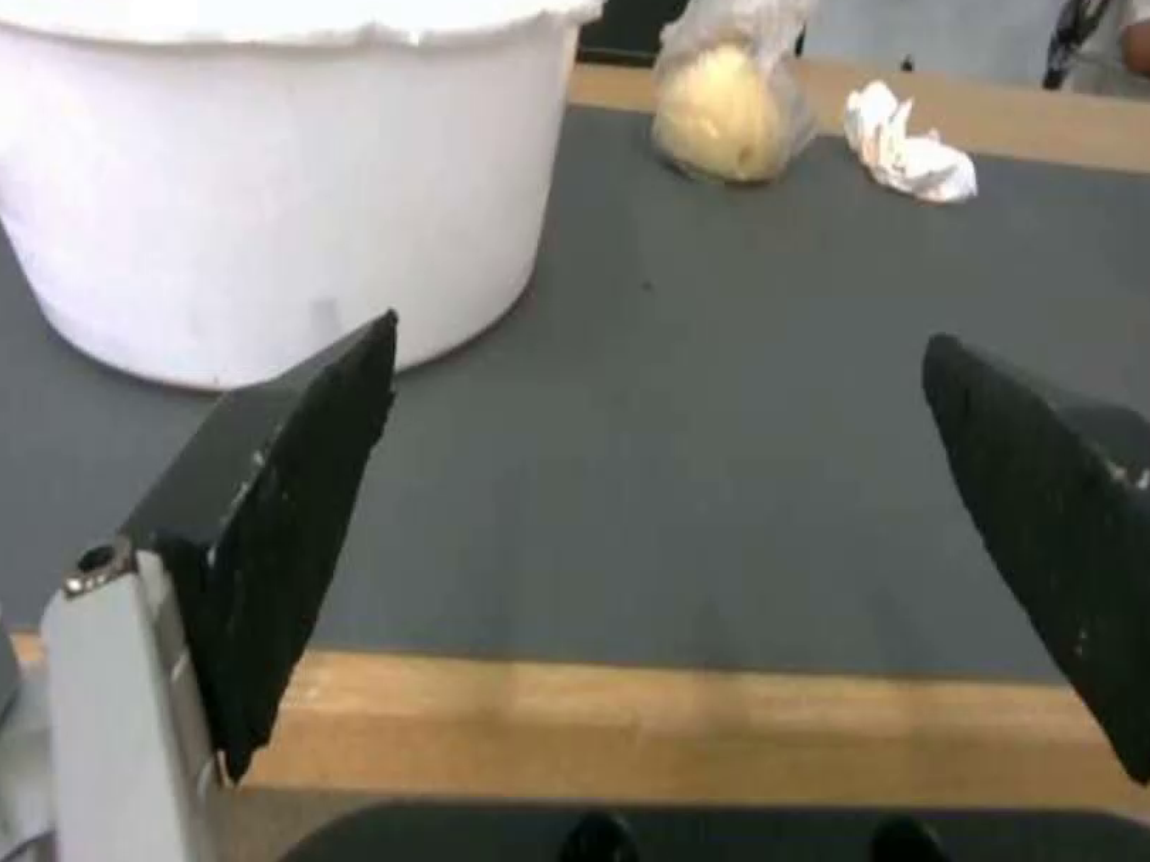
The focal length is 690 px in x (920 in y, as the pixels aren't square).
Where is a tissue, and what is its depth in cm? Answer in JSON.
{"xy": [915, 165], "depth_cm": 42.8}
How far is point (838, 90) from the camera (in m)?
0.639
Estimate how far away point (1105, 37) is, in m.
2.000
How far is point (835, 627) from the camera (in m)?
0.181
